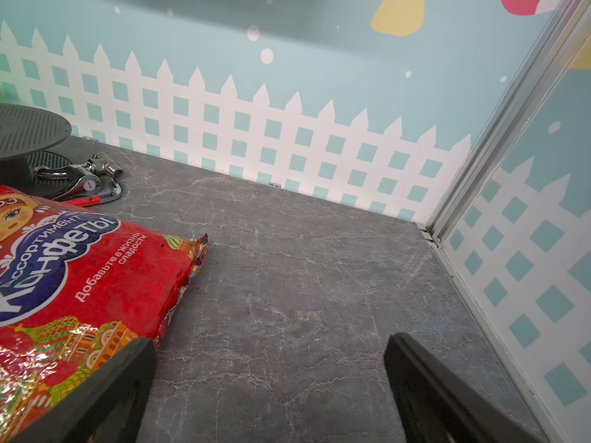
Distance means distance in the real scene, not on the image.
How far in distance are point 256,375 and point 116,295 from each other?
124 millimetres

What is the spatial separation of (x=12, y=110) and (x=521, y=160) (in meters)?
0.731

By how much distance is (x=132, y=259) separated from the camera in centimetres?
20.0

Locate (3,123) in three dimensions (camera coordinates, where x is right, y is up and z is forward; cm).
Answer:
(-39.2, 12.2, 29.0)

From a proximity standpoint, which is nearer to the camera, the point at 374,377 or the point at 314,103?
the point at 374,377

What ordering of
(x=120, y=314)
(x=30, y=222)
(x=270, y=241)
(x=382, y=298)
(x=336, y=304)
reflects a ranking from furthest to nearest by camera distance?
(x=270, y=241)
(x=382, y=298)
(x=336, y=304)
(x=30, y=222)
(x=120, y=314)

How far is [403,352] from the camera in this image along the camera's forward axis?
0.291ft

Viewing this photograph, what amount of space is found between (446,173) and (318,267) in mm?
318

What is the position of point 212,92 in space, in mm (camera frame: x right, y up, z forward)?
(-150, 218, 430)

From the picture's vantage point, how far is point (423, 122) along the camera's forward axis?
44.4 centimetres

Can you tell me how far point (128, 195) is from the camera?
34.2cm

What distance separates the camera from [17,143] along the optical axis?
26.1 cm

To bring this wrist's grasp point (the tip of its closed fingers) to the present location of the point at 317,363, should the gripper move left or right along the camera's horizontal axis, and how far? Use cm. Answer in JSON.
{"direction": "right", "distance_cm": 2.8}

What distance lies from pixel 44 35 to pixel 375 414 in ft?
2.331

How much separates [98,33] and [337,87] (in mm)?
423

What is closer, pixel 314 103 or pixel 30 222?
pixel 30 222

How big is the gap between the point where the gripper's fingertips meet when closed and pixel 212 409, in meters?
0.125

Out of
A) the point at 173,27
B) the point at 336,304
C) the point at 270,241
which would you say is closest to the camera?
the point at 336,304

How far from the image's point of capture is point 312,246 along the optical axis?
1.180 feet

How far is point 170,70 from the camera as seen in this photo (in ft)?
1.361

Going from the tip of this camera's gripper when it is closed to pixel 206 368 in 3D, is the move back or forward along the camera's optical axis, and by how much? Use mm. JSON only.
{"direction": "forward", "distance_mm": 101}

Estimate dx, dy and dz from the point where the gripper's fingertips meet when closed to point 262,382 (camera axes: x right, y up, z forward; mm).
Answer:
(-18, -73, 106)

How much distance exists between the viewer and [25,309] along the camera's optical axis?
0.142m

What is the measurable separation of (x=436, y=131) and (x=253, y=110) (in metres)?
0.320

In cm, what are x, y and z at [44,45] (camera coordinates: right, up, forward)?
(-45.9, 30.0, 40.1)

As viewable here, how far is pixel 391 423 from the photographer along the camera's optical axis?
0.677ft

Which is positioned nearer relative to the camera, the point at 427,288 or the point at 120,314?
the point at 120,314
